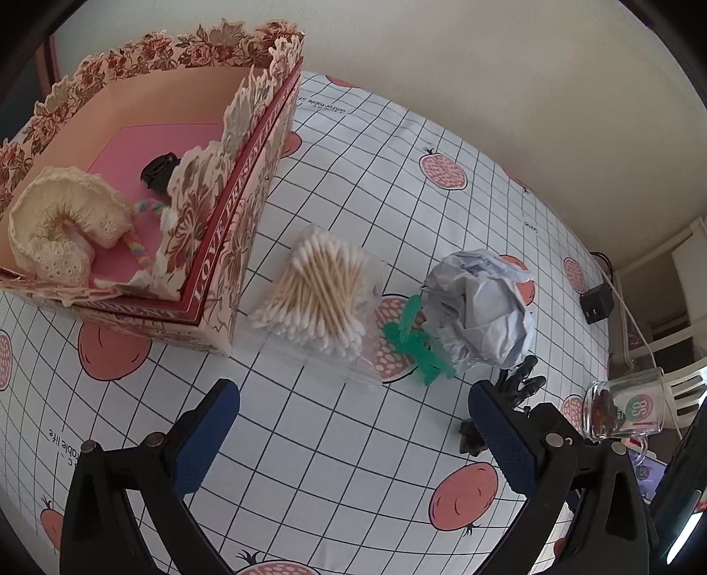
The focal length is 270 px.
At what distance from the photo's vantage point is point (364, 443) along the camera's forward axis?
0.17 meters

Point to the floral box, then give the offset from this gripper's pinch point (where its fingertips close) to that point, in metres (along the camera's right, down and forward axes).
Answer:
(234,212), offset (-0.055, -0.077, -0.018)

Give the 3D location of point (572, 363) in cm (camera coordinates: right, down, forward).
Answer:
(27.5, 7.4, 25.1)

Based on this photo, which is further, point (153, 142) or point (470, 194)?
point (470, 194)

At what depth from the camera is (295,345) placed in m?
0.17

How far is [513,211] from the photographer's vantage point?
0.998ft

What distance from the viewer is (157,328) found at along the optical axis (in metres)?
0.09

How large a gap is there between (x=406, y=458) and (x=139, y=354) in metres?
0.20

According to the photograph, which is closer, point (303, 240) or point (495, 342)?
point (495, 342)

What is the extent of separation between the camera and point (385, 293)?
206mm

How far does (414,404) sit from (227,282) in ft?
0.48

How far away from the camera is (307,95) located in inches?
10.83

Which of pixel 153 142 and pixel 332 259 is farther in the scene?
pixel 153 142

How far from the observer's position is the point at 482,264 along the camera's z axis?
14.9 centimetres

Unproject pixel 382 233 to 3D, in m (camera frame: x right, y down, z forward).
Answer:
(0.026, -0.060, 0.225)

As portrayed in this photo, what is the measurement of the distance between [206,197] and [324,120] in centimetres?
24.9

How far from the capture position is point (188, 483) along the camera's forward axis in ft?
0.19

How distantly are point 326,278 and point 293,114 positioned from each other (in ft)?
0.57

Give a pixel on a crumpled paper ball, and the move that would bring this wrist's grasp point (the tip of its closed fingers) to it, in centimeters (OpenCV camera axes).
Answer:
(484,316), offset (6.8, -2.8, -0.2)
